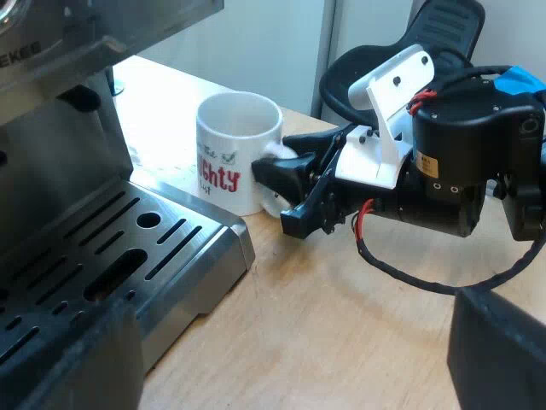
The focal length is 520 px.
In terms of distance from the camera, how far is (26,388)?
81 millimetres

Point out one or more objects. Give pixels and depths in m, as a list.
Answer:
- wooden table (358,333): 0.418 m
- espresso machine (51,171): 0.385 m
- black chair (444,26): 1.152 m
- white mug (231,137): 0.446 m

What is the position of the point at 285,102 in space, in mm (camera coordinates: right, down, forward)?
(15, -325, 1452)

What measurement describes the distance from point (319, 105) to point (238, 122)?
0.923 meters

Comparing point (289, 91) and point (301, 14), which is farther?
point (289, 91)

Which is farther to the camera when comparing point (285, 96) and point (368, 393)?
point (285, 96)

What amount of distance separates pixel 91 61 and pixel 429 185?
224mm

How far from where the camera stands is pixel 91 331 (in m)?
0.099

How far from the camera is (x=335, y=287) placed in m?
0.453

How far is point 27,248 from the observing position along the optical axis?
386 millimetres

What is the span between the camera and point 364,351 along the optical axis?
406mm

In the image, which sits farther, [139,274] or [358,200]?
[358,200]

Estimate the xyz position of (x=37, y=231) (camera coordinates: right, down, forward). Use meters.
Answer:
(-0.184, 0.011, 0.396)

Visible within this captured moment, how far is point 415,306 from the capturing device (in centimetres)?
44.3

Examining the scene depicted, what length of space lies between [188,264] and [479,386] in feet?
0.981

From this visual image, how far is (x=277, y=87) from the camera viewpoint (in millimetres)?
1439

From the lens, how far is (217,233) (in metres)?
0.409

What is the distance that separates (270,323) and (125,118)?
1.142 feet
